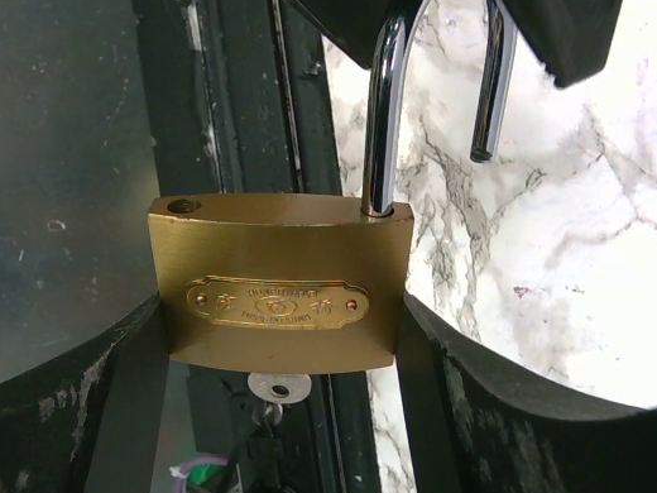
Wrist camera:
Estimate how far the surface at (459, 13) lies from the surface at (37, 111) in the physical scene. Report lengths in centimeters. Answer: Roughly 39.4cm.
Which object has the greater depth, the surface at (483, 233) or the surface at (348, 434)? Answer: My answer is the surface at (348, 434).
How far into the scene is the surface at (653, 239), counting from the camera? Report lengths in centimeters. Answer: It's roughly 28.2cm from the lens.
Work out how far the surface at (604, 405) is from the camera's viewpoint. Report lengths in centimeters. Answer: Looks like 7.2cm.
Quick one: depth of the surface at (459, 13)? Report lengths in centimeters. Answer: Roughly 30.8cm.
